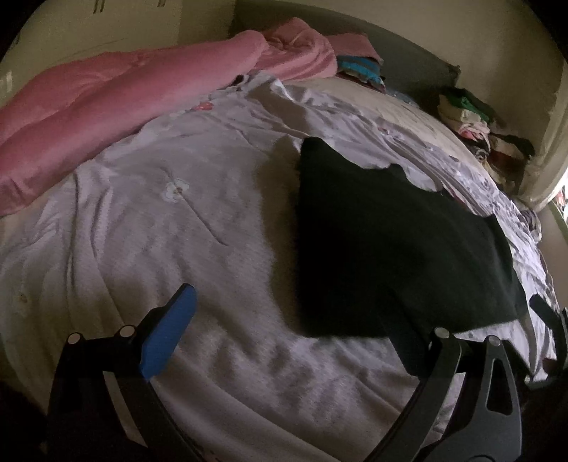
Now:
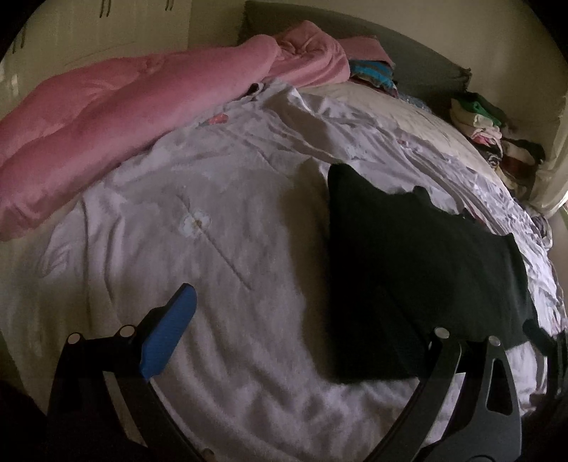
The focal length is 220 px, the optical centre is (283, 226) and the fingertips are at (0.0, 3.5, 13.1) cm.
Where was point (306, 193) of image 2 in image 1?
[280, 166]
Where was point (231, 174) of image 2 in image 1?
[212, 150]
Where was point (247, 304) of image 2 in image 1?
[218, 256]
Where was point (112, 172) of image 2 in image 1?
[103, 151]
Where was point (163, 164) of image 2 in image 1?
[149, 142]
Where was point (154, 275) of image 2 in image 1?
[136, 234]
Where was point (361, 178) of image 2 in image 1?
[333, 151]
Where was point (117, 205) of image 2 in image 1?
[106, 178]
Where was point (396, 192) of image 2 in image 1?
[371, 168]
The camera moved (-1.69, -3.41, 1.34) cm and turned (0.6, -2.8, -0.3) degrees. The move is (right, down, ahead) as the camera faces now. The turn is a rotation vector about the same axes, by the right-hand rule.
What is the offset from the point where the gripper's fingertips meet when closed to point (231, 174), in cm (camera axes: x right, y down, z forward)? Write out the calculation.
Same point in image 1: (212, 150)
Lens distortion: too large to triangulate
Depth by eye ≈ 25.6 cm
Right of the camera ≈ -6.3 cm
Down from the camera ≈ -6.3 cm
Offset = (right, down, depth) − fingertips = (-6.3, -6.3, 25.6) − (0.0, 3.5, 13.1) = (-6.3, -9.8, 12.5) cm
Between the fingers? no
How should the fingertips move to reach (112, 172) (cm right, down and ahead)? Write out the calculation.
Same point in image 1: (103, 151)
Lens distortion: too large to triangulate
Depth by eye ≈ 21.5 cm
Right of the camera ≈ -22.3 cm
Down from the camera ≈ -7.0 cm
Offset = (right, down, depth) − fingertips = (-22.3, -7.0, 21.5) − (0.0, 3.5, 13.1) = (-22.3, -10.5, 8.4) cm
Between the fingers? no
